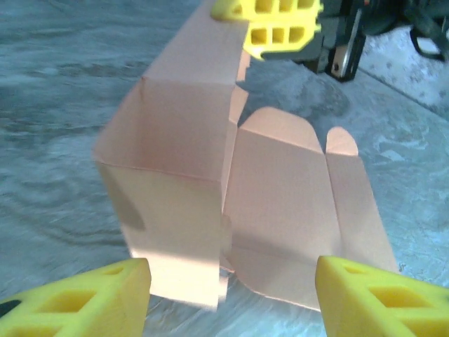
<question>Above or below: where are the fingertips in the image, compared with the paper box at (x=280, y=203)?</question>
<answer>below</answer>
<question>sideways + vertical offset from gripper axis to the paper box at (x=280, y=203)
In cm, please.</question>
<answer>4.2 centimetres to the right, then 5.6 centimetres down</answer>
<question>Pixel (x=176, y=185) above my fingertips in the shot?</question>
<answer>yes</answer>
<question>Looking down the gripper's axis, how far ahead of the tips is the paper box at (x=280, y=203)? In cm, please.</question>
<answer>13.1 centimetres</answer>
